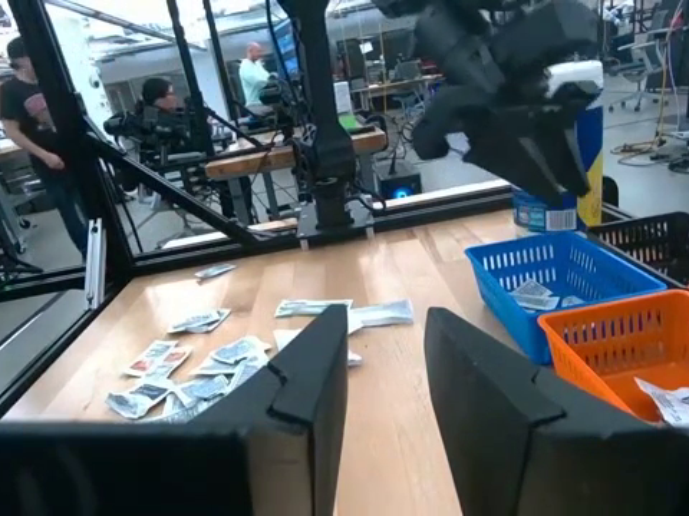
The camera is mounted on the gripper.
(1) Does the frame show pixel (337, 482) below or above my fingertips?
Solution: Below.
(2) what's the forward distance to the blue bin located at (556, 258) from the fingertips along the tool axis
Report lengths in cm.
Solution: 36.8 centimetres.
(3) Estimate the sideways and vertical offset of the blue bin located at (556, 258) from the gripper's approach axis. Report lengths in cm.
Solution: 21.3 centimetres right / 11.7 centimetres down.
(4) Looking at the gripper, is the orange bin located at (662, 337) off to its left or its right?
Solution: Right.
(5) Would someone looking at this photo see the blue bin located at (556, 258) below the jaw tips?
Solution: No.
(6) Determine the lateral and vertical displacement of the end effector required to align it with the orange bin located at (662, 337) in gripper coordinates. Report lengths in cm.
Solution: 23.3 centimetres right / 12.5 centimetres down.
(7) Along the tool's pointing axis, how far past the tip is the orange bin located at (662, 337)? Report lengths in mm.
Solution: 216 millimetres.
